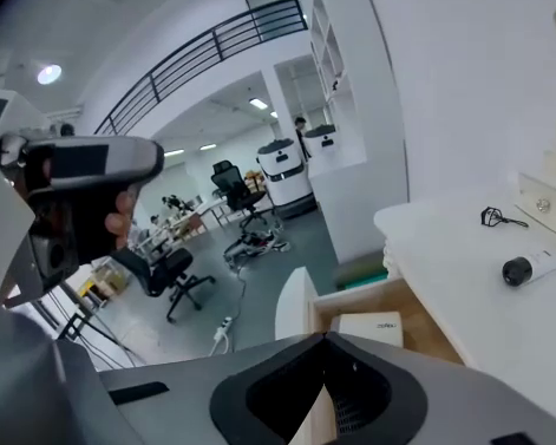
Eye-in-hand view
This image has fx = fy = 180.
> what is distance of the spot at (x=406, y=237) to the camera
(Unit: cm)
about 25.6 centimeters
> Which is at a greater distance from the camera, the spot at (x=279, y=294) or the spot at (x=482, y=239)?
the spot at (x=279, y=294)
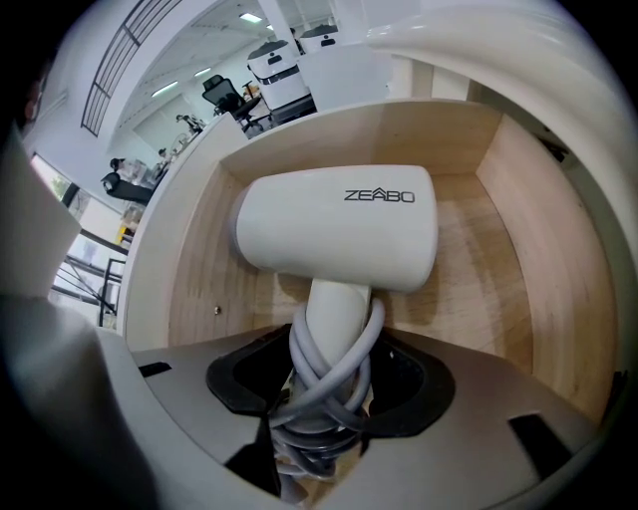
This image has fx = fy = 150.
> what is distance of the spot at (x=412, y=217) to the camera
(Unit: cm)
about 6.2 centimeters
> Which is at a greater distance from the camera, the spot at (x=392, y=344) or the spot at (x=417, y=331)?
the spot at (x=417, y=331)
